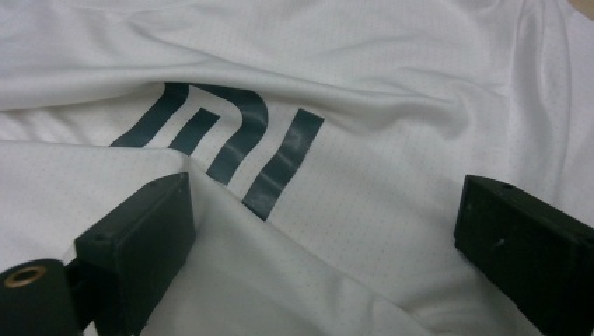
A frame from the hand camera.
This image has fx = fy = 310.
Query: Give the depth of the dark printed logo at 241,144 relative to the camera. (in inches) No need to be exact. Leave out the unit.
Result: 5
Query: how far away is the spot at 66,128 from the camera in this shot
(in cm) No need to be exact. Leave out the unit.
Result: 14
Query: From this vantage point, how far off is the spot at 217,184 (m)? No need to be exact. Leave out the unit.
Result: 0.12
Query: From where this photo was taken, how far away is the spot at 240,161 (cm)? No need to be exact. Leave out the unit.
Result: 12
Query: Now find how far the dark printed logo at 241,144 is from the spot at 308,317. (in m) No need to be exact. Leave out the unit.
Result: 0.07
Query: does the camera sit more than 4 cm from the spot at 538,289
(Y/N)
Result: Y
